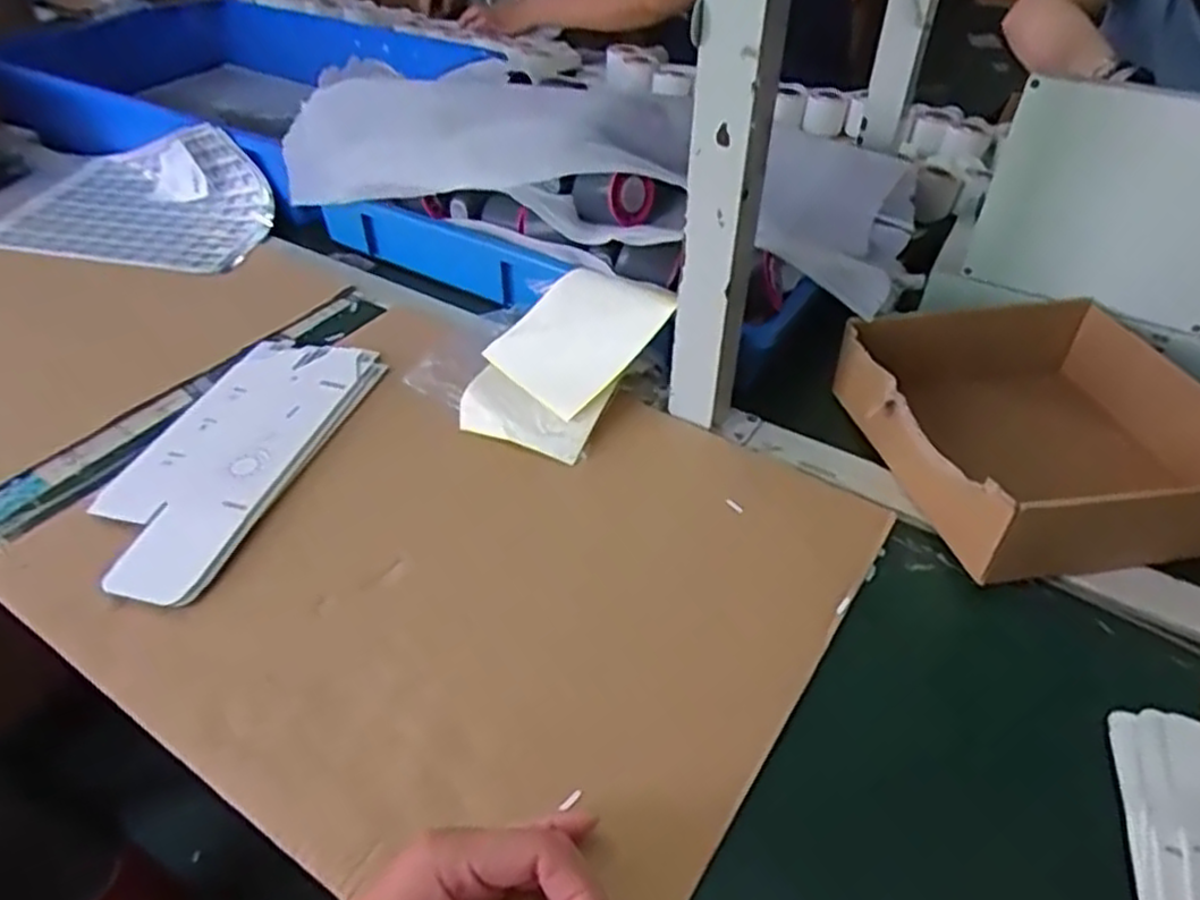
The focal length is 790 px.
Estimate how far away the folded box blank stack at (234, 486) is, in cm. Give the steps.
Opposite edges: (320, 347), (112, 595)
True size: about 25.2 cm
Size in pixels = sqrt((320 - 112)^2 + (595 - 347)^2) = 324 px
Depth = focal length * true size / size in pixels = 790 * 25.2 / 324 = 61.4 cm
